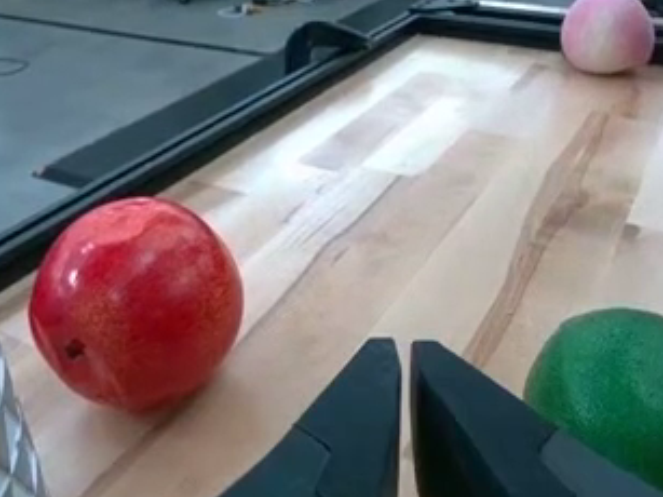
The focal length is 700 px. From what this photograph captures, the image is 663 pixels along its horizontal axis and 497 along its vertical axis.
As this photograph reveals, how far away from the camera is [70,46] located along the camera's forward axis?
12.732ft

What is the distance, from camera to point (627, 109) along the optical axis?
0.573 meters

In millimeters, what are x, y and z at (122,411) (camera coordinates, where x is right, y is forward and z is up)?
(-85, 285, -66)

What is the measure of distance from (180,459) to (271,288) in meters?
0.117

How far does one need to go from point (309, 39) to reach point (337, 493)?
678mm

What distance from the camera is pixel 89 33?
4.079 metres

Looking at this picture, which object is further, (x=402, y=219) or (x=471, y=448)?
(x=402, y=219)

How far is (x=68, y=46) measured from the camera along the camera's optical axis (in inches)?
152.86

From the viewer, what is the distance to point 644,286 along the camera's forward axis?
14.19 inches

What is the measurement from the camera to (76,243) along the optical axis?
0.863ft

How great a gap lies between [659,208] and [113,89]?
3.188 metres

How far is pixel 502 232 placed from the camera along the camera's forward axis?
407 millimetres

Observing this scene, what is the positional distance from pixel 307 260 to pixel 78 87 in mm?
3263

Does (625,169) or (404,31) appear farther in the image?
(404,31)

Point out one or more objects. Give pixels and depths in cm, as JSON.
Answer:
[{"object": "red apple", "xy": [137, 301], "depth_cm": 25.1}]

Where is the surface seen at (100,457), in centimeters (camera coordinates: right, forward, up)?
(-8.7, 26.3, -7.8)

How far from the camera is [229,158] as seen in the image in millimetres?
496

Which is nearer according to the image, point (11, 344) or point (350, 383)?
point (350, 383)
